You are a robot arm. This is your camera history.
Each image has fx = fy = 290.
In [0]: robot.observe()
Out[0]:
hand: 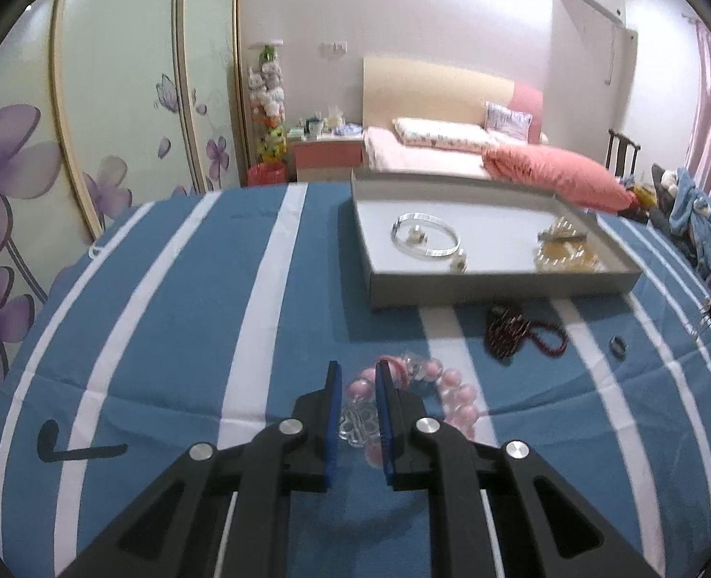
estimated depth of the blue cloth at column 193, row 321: 20.2 cm
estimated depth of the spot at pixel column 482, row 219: 32.9 cm
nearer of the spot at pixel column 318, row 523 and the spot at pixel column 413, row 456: the spot at pixel column 413, row 456
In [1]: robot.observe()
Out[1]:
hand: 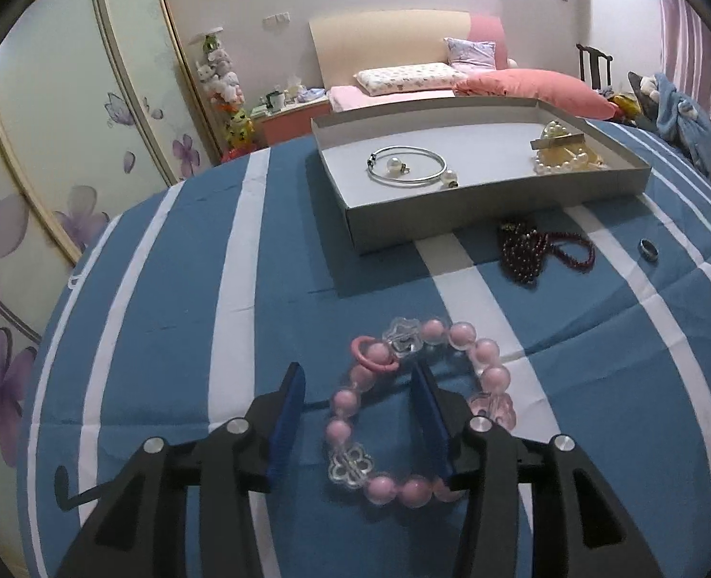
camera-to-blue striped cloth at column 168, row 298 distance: 18.8 cm
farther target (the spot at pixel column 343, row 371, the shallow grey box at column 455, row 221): the shallow grey box at column 455, row 221
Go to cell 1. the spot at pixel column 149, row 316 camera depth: 18.0 cm
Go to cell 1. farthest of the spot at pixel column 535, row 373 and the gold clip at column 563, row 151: the gold clip at column 563, row 151
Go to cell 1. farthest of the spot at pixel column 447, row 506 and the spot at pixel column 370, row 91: the spot at pixel column 370, row 91
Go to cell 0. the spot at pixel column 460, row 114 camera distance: 179.6 cm
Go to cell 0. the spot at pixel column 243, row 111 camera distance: 169.4 cm
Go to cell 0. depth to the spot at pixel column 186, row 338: 19.0 cm
